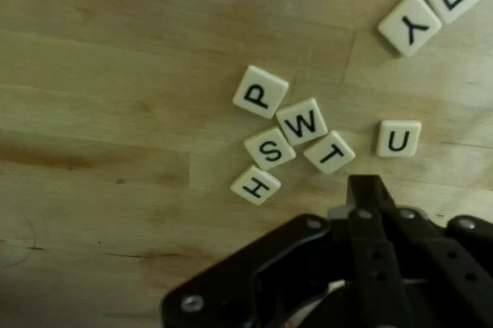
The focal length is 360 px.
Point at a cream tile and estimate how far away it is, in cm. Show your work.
Position in the image: (269, 148)
Edges: (259, 133), (280, 164)
Apparent size = sqrt((280 - 259)^2 + (164 - 133)^2) = 37 px
Actual size: about 1.9 cm
Depth = focal length * actual size / apparent size = 360 * 1.9 / 37 = 18.5 cm
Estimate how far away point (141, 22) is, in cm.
14.0
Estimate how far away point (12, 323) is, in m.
0.242
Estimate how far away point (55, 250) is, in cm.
20.7
